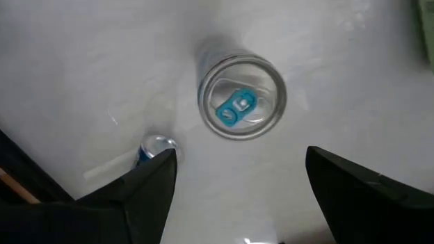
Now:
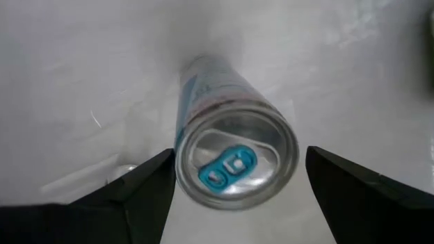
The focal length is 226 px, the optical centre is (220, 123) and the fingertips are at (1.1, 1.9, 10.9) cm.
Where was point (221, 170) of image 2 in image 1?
[231, 108]
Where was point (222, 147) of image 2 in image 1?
[231, 90]
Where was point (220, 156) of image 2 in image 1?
[230, 97]
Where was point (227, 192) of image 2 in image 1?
[237, 126]
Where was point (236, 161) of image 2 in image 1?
[242, 101]
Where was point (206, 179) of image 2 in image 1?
[222, 116]
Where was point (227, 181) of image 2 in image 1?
[237, 117]
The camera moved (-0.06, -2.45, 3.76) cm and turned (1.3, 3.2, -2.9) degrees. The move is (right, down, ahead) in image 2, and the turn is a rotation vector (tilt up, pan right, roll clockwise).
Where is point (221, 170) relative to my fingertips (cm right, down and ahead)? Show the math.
Same point in image 1: (231, 108)
Lens distortion: small
With the camera's turn undone = (231, 108) rotated by (-1.3, -3.2, 2.9) degrees = (219, 113)
Disparity in y = 113 - 170 = -57 px
Pixels from centre = 113 - 123 = -10 px
Depth = (focal length * move down - pixels from centre * move ahead) / disparity = (226 * (-2.45) - (-10) * 3.76) / (-57) = (-553.7 - (-37.6)) / (-57) = -516.1 / (-57) = 9.1 cm
Right of the camera = (x - centre x) * depth / focal length = (221 - 220) * 9.1 / 226 = 0.0 cm
Down from the camera = (y - centre y) * depth / focal length = (170 - 123) * 9.1 / 226 = 1.9 cm
Offset = (right, down, depth) - fingertips = (0.0, 1.9, 9.1) - (1.1, 1.9, 10.9) = (-1.1, 0.0, -1.8) cm
Is that point where the fingertips would close? yes
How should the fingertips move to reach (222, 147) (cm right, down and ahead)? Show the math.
Same point in image 1: (231, 90)
Lens distortion: small
With the camera's turn undone = (231, 90) rotated by (-1.3, -3.2, 2.9) degrees = (220, 96)
Disparity in y = 96 - 147 = -51 px
Pixels from centre = 96 - 123 = -27 px
Depth = (focal length * move down - pixels from centre * move ahead) / disparity = (226 * (-2.45) - (-27) * 3.76) / (-51) = (-553.7 - (-101.52)) / (-51) = -452.18 / (-51) = 8.9 cm
Right of the camera = (x - centre x) * depth / focal length = (222 - 220) * 8.9 / 226 = 0.1 cm
Down from the camera = (y - centre y) * depth / focal length = (147 - 123) * 8.9 / 226 = 0.9 cm
Offset = (right, down, depth) - fingertips = (0.1, 0.9, 8.9) - (1.1, 1.9, 10.9) = (-1.0, -1.0, -2.0) cm
Is that point where the fingertips would close? maybe
